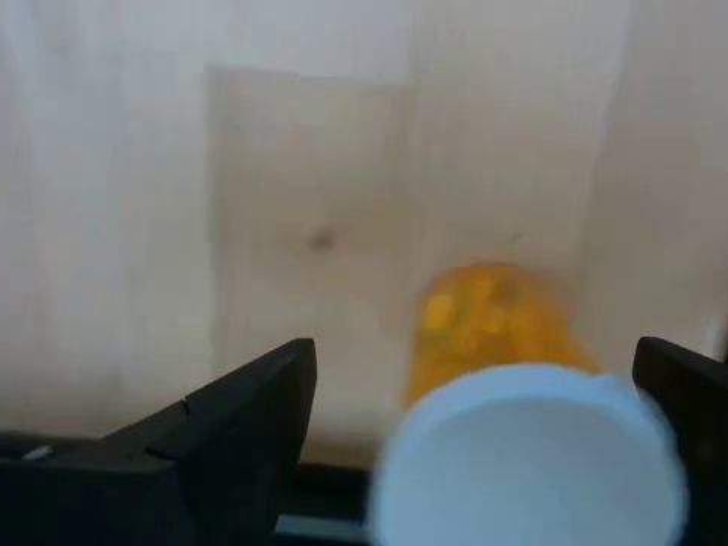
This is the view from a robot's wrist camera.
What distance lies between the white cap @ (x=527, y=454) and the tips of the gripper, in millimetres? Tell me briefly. The separation between the fingertips and the white cap @ (x=527, y=454) measures 42 mm.
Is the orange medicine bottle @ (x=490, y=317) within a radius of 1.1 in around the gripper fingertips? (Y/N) Y.
